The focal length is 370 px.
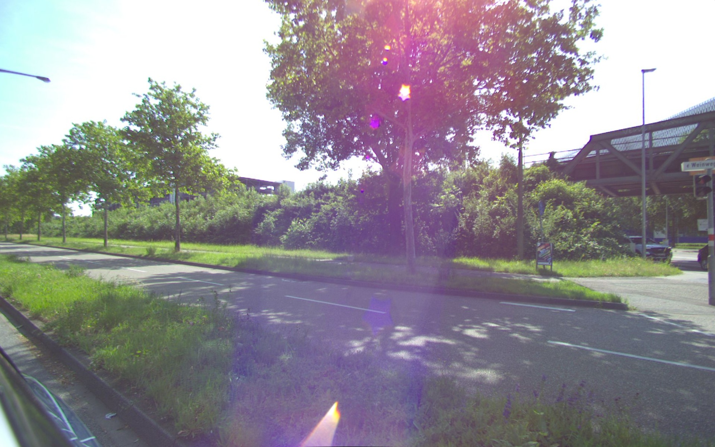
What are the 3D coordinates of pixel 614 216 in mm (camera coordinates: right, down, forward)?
(15462, -351, 21917)

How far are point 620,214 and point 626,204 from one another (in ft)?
197

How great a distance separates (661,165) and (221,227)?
38.3 meters

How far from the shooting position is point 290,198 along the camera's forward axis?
134 feet

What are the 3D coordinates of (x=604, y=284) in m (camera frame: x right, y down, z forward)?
(8.12, 1.95, 11.97)

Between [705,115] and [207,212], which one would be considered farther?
[207,212]

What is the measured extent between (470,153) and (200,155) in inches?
638

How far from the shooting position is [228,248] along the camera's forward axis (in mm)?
34088

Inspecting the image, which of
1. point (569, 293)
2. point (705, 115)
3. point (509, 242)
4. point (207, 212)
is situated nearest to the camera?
point (569, 293)

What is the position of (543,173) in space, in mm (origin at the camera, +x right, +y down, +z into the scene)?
(13356, -3280, 25957)

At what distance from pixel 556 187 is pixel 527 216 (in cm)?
453

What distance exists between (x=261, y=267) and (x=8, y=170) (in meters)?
72.5

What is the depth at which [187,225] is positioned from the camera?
46.7 meters

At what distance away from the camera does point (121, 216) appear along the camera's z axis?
256ft

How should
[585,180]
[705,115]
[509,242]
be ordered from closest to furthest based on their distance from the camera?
1. [509,242]
2. [705,115]
3. [585,180]

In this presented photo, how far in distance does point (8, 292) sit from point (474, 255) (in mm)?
19960

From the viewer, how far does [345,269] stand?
15.3 meters

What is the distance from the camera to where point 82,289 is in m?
7.78

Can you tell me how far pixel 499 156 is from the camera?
27245 mm

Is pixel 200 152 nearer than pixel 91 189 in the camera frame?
Yes

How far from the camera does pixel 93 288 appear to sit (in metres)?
7.98

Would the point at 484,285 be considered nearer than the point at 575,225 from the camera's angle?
Yes

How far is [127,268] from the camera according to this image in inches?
688
